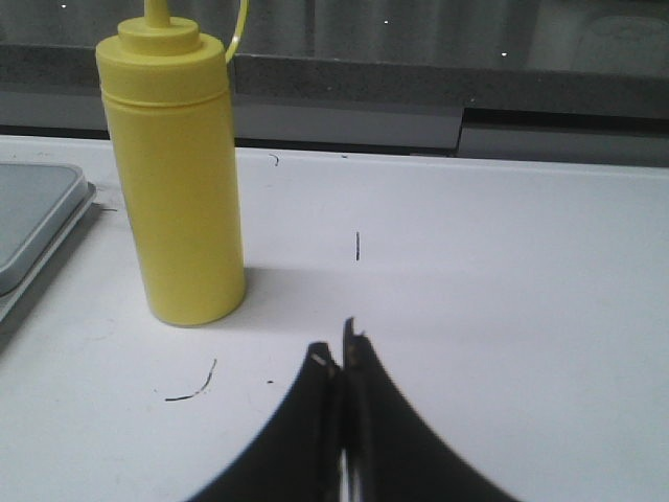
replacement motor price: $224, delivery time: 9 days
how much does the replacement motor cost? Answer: the replacement motor costs $224.
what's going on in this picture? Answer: a black gripper points out over a white tabletop with a few black marks, with a yellow squeeze bottle and a flat grey object on the left.
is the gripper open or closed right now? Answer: closed, or nearly so
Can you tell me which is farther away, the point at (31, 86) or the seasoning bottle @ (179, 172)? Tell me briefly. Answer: The point at (31, 86) is further away.
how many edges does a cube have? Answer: a cube has 12 edges.
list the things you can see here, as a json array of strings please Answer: ["yellow squeeze bottle", "flat grey object with rounded corners", "white tabletop with black marks", "black gripper fingers", "dark ledge in the background"]
